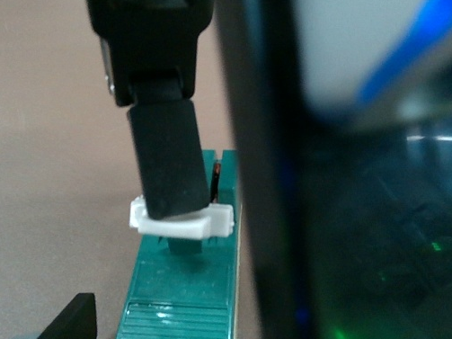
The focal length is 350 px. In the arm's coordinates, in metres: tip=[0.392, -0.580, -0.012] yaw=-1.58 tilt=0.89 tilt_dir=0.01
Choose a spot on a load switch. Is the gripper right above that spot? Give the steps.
Load switch: at (179, 315)
Spot straight below the gripper: (194, 315)
Gap right in the image ≈ -0.002 m
Gap up in the image ≈ -0.017 m
Image right, in the arm's axes = (cos(yaw), sin(yaw)) = (cos(-1.58), sin(-1.58)) = (-0.009, -1.000)
Image up, in the arm's axes = (-sin(yaw), cos(yaw)) = (1.000, -0.009)
Move = gap right * image right + gap up * image up = -0.002 * (-0.009, -1.000) + (-0.017) * (1.000, -0.009) = (-0.017, 0.002) m
Goal = tip + move = (0.392, -0.580) + (-0.017, 0.002) = (0.375, -0.578) m
Distance to move = sqrt((-0.017)^2 + 0.002^2) = 0.017 m
Lined up (within 0.02 m)? 0.017 < 0.02, so yes
